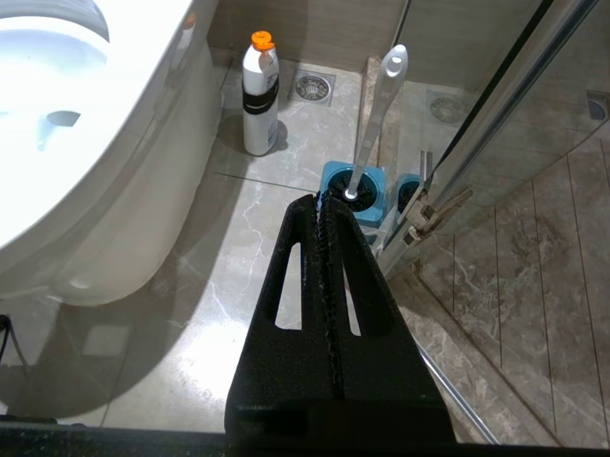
Is the floor at (198,298) in front of the spot at pixel (403,199), as seen from the camera? Answer yes or no. Answer: no
Distance between the spot at pixel (77,225) and the floor at (198,298) please
Use mm. Digits only. Answer: 329
Which is farther from the spot the photo was taken from, the spot at pixel (582,28) or the spot at pixel (83,169)? Answer: spot at pixel (83,169)
Do you think the spot at pixel (284,50) or the spot at pixel (182,272) is closer to the camera? Answer: spot at pixel (182,272)
Give me the range from the camera to the spot at pixel (77,225). Use mm. Digits only. Answer: 399
How far is the spot at pixel (108,408) from where the picture was taken? Use mm. Digits only. Answer: 605
